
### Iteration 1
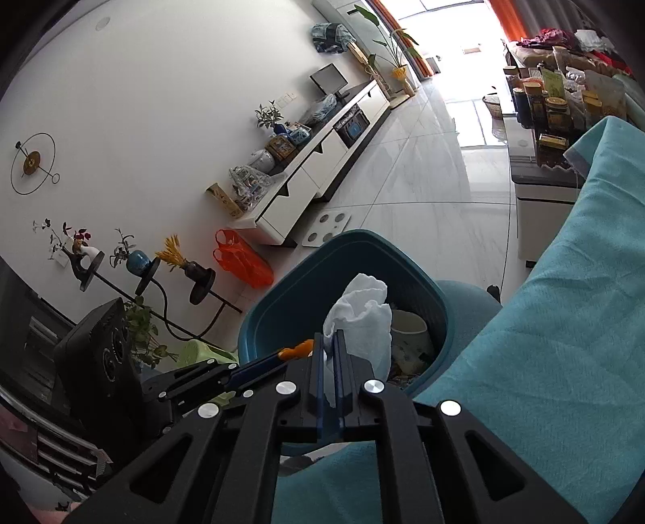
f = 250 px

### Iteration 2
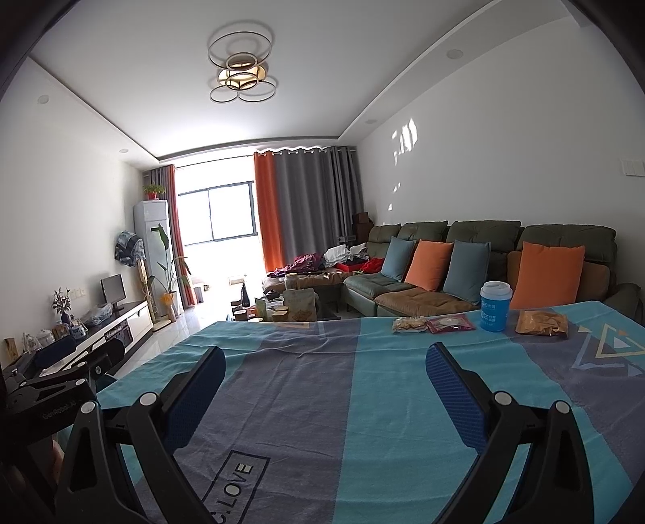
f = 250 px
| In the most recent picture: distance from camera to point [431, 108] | 190 centimeters |
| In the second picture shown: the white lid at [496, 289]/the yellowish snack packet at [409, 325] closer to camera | the white lid |
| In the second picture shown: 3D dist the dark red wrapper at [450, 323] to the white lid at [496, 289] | 10 centimeters |
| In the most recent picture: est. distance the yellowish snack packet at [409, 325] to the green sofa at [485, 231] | 153 centimeters |
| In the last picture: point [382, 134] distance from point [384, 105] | 63 centimeters |
